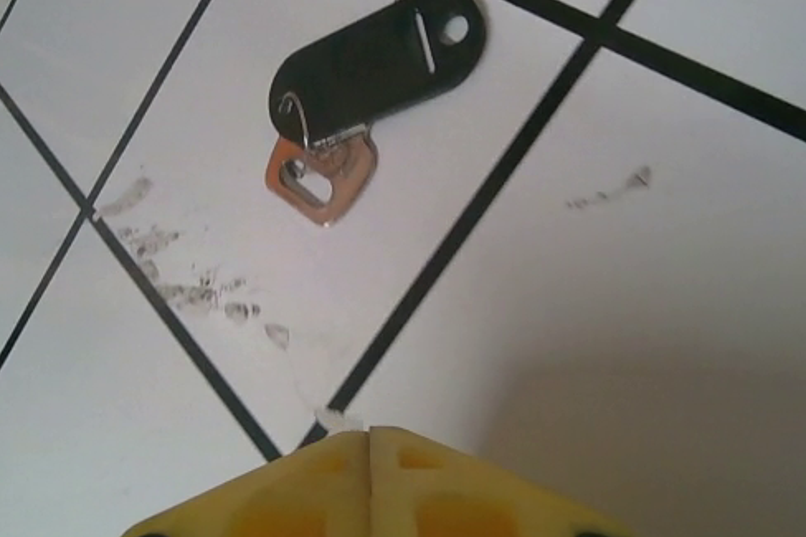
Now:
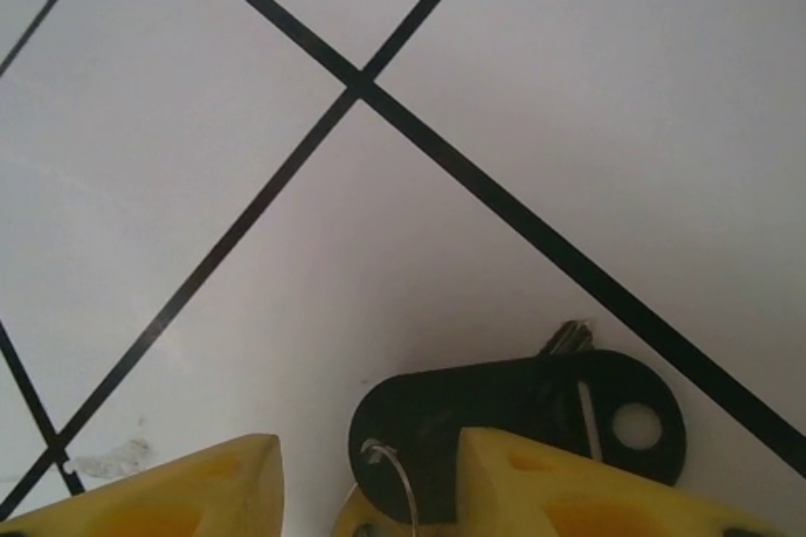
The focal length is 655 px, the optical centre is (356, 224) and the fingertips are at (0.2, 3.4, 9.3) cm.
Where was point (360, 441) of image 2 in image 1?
[279, 98]
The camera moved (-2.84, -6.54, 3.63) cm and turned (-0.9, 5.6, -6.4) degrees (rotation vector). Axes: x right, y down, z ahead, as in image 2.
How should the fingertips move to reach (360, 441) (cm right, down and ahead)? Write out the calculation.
Same point in image 1: (279, 98)
Lens distortion: small
With the camera's turn undone = (279, 98) rotated by (0.9, -5.6, 6.4) degrees = (228, 74)
Parallax in y = 74 - 441 = -367 px
Pixels from centre = 74 - 224 = -150 px
Depth = (focal length * move down - pixels from centre * move ahead) / parallax = (655 * (-6.54) - (-150) * 3.63) / (-367) = (-4283.7 - (-544.5)) / (-367) = -3739.2 / (-367) = 10.2 cm
Right of the camera = (x - centre x) * depth / focal length = (360 - 356) * 10.2 / 655 = 0.1 cm
Down from the camera = (y - centre y) * depth / focal length = (441 - 224) * 10.2 / 655 = 3.4 cm
From the fingertips = (right, down, depth) - fingertips = (0.1, 3.4, 10.2) - (0.2, 3.4, 9.3) = (-0.1, 0.0, 0.9) cm
Between the fingers? maybe
